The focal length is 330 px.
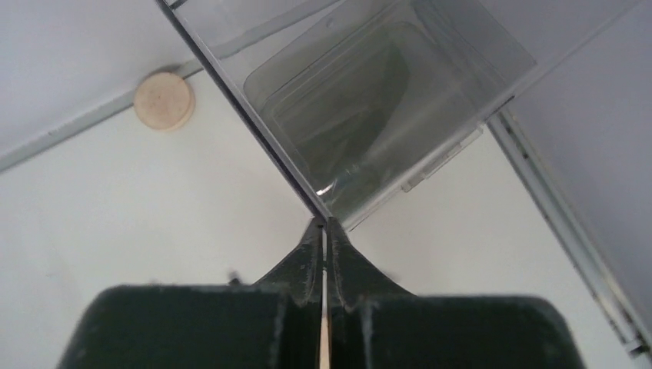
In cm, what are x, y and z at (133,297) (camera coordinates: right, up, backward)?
(-2.0, -1.1, -3.3)

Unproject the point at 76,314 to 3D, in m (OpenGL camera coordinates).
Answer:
(-0.352, -0.181, -0.457)

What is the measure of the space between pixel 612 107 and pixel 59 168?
0.727 m

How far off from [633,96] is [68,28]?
612 millimetres

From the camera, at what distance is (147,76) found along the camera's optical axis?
1.632ft

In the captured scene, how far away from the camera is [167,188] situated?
0.477 m

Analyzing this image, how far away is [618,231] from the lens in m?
0.431

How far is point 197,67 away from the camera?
508mm

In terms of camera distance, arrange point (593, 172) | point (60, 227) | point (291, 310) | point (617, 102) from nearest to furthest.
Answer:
1. point (291, 310)
2. point (617, 102)
3. point (593, 172)
4. point (60, 227)

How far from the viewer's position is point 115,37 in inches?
16.26

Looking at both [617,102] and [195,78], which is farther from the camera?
[195,78]

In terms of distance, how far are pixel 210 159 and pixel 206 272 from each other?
0.159 m

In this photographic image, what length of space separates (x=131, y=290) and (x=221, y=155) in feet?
1.540

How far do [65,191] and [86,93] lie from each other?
0.486 feet

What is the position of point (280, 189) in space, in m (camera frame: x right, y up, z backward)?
(-0.068, -0.007, -0.467)

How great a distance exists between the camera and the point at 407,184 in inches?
17.91

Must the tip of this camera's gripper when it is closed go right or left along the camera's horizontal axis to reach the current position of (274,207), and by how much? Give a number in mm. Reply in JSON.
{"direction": "left", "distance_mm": 75}

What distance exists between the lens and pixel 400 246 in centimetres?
44.6

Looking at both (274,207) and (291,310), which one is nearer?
(291,310)

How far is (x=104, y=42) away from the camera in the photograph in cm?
41.1

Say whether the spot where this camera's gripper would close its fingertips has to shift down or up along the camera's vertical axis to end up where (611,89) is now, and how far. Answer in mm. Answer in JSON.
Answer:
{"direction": "up", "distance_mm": 118}

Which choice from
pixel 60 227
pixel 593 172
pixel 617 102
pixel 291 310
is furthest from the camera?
pixel 60 227

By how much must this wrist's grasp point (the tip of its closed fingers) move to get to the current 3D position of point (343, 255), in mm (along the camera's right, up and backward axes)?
(6, -4, 51)

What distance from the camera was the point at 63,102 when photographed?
0.464m

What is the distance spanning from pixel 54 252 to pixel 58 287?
1.96 inches

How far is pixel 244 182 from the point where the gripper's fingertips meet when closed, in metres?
0.344

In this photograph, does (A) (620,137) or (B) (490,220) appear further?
(B) (490,220)
